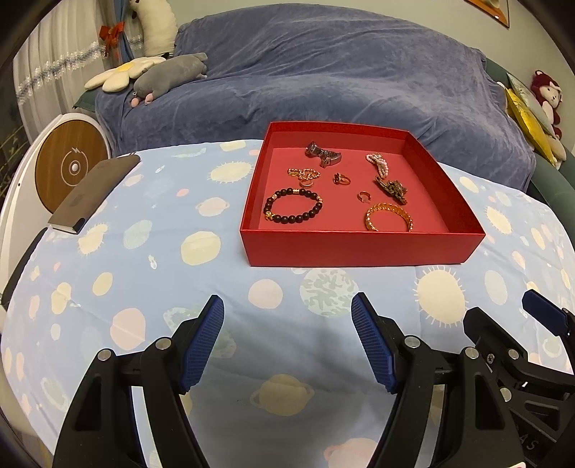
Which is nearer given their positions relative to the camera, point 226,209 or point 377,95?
point 226,209

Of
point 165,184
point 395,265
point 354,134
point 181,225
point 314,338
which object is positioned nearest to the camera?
point 314,338

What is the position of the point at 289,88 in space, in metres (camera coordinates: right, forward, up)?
(0.001, 0.674, 0.561)

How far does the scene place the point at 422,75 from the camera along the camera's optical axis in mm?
754

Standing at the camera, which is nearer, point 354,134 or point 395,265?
point 395,265

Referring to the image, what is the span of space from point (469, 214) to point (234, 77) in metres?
1.112

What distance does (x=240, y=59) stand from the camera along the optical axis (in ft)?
2.927

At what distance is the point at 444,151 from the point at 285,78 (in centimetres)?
72.5

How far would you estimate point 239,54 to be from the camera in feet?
2.928

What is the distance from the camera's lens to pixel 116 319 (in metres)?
0.165

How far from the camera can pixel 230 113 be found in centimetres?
70.9

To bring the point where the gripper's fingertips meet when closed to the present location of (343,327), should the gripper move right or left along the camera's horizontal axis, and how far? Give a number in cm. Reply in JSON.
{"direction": "right", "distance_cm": 4.4}

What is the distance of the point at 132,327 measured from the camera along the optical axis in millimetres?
162

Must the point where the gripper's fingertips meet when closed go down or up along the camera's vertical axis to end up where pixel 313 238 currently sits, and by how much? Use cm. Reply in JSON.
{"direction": "up", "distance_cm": 3.8}

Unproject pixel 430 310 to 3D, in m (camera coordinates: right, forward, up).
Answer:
(0.132, 0.171, -0.063)

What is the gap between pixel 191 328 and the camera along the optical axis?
0.263 feet

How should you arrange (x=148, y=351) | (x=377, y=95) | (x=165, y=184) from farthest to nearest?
1. (x=377, y=95)
2. (x=165, y=184)
3. (x=148, y=351)

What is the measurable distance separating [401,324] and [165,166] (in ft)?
1.361

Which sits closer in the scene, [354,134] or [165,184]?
[165,184]

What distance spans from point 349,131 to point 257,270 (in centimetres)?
27.1

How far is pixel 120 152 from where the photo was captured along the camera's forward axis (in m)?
0.817

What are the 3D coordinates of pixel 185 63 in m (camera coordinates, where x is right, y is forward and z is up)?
(-0.529, 0.771, 0.915)

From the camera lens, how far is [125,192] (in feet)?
0.979

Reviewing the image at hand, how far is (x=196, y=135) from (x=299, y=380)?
0.901 metres

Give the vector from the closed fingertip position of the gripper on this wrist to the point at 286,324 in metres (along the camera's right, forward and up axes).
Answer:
(-0.001, 0.041, -0.031)

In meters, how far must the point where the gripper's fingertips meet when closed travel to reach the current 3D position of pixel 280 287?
0.062

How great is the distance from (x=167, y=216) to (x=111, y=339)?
6.52 inches
